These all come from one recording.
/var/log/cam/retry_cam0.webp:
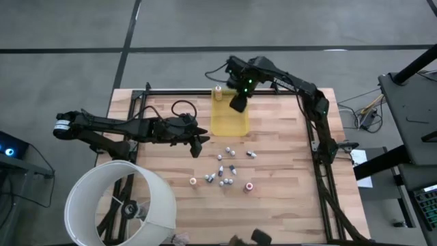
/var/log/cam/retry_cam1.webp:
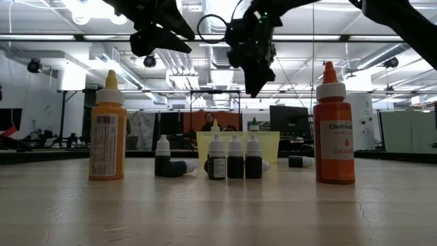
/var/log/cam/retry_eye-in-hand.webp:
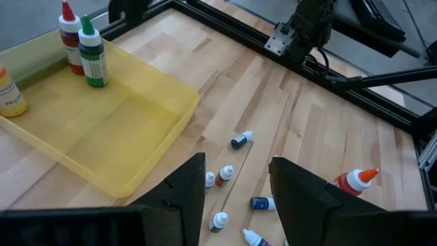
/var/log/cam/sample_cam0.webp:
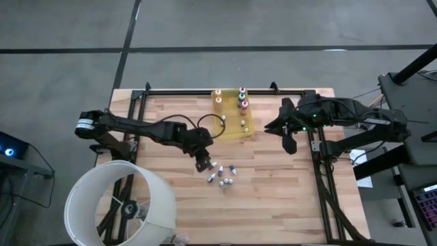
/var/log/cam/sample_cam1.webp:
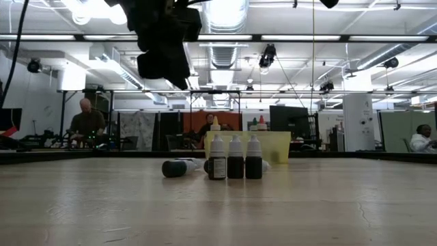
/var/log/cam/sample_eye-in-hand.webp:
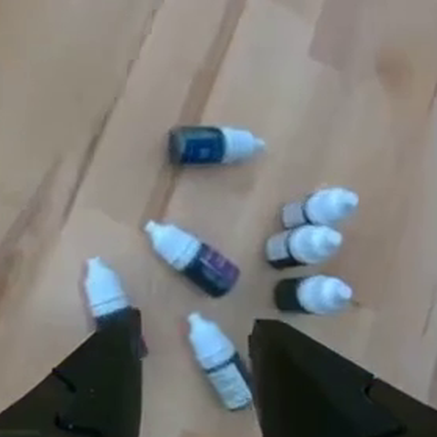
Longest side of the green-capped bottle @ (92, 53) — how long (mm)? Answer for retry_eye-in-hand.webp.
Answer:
About 116mm, I think.
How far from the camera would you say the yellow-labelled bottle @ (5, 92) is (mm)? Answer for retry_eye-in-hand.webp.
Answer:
Around 282mm.
